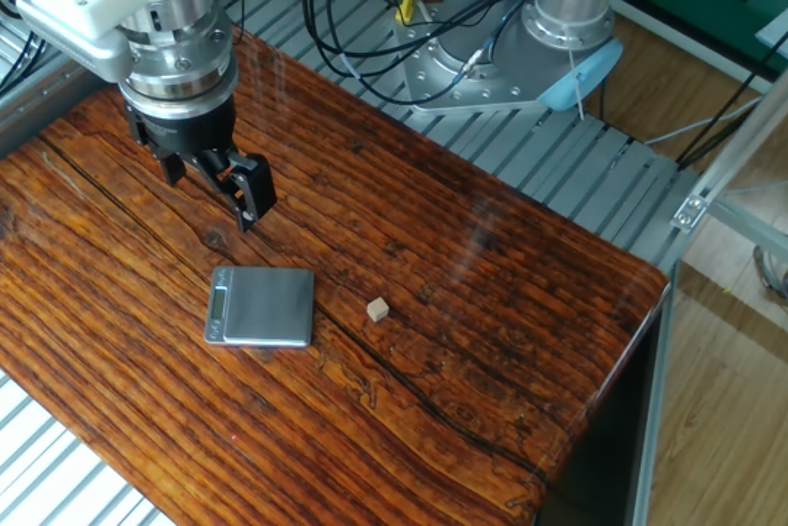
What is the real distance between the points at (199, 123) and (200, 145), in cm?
2.4
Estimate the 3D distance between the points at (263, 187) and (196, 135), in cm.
7.5
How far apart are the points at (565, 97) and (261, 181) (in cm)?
49.6
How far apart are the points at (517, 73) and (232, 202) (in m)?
0.508
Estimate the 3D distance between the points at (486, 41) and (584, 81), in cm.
14.6
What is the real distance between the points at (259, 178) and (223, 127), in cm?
5.1
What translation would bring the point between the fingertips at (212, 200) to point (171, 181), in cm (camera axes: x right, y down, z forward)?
-4.1, -1.9, 0.5
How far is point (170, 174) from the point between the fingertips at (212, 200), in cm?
4.7
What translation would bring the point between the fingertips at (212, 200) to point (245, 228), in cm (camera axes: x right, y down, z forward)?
3.5, 2.8, -2.3
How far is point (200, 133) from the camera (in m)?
0.517
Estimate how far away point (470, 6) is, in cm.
91.3
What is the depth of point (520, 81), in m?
0.919
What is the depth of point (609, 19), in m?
0.811
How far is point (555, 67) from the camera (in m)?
0.858
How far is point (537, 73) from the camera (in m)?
0.880
